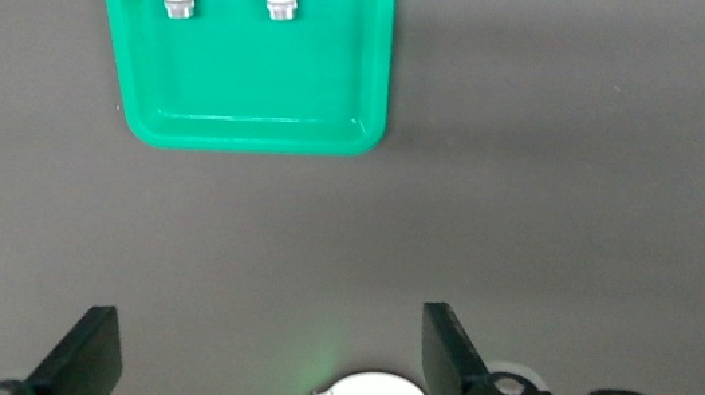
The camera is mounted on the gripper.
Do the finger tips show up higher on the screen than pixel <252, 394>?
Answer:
Yes
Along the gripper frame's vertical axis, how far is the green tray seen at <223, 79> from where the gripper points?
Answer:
Up by 9.4 centimeters
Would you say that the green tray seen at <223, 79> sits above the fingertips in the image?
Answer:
Yes
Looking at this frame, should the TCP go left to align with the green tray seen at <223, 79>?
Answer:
Yes
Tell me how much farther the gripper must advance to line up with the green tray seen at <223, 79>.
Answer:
37.8 centimeters
